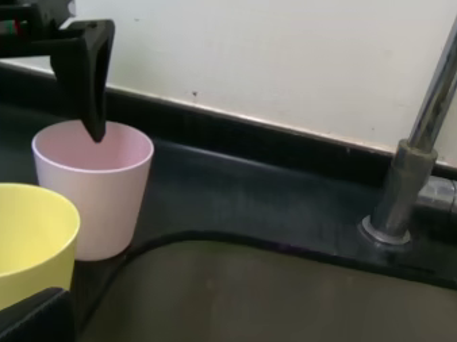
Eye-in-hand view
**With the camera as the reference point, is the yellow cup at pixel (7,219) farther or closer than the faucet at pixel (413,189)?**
closer

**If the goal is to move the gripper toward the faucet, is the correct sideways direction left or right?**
right

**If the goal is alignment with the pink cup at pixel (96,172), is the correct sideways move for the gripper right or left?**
left

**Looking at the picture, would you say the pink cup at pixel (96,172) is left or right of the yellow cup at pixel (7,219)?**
right

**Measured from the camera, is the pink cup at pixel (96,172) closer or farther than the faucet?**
closer

